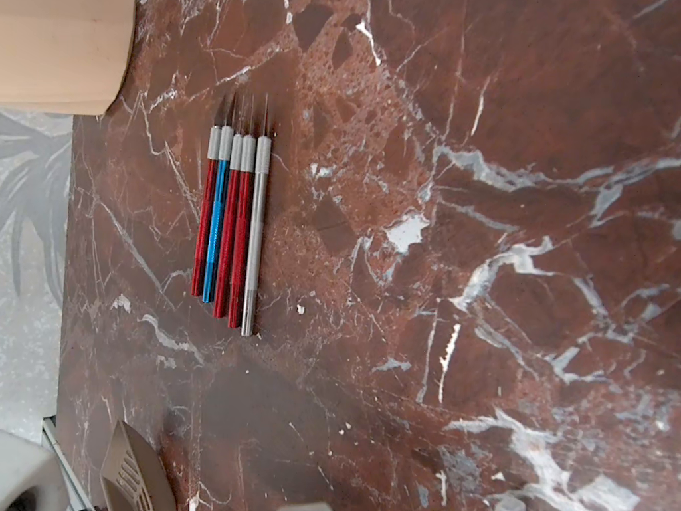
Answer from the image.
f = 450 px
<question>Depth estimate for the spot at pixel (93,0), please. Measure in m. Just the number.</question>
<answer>0.393</answer>
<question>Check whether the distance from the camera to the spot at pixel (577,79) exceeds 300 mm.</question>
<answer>no</answer>
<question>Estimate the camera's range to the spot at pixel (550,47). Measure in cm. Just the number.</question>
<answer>17.0</answer>
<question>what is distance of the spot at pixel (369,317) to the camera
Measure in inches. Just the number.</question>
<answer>8.6</answer>
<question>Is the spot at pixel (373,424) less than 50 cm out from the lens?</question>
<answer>yes</answer>
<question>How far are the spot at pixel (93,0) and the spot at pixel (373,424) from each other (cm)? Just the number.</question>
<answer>41.3</answer>
